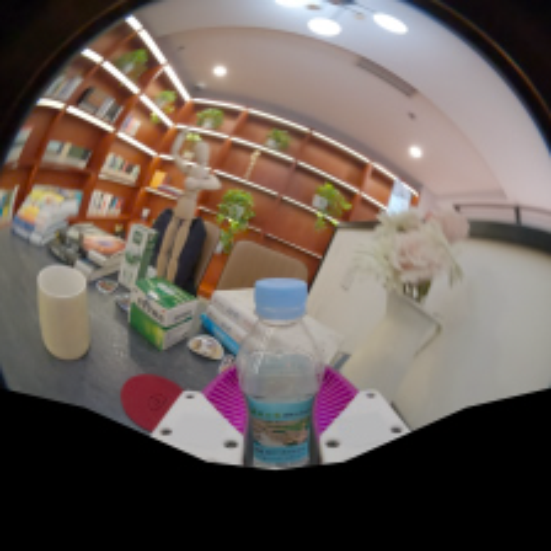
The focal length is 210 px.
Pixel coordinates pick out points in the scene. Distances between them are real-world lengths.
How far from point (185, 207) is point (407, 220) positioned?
1.260ft

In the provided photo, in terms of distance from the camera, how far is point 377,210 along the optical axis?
234.9 centimetres

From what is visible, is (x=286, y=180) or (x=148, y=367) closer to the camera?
(x=148, y=367)

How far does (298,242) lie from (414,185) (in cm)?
173.3

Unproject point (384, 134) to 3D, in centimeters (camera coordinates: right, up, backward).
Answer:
(111.8, 145.0, -164.3)

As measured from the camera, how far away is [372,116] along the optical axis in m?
1.48

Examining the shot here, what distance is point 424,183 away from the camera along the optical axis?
81.17 inches

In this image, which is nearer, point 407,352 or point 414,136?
point 407,352

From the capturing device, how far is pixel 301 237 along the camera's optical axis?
2.40 m

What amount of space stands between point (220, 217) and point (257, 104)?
149.3 cm

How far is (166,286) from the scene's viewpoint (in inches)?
12.30

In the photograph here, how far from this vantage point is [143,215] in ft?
7.63

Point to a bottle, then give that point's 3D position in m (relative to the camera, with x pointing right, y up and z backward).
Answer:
(281, 370), at (0.002, -0.045, -0.094)

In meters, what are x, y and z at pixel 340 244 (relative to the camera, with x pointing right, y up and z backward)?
(0.341, 0.158, -1.109)

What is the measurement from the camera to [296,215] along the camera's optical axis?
2.36m

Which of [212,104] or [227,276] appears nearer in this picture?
[227,276]

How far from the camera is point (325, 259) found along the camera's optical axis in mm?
1271

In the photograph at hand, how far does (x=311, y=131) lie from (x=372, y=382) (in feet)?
8.30

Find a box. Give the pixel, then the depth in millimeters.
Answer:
(166,308), 259 millimeters

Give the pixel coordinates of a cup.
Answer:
(62, 311)
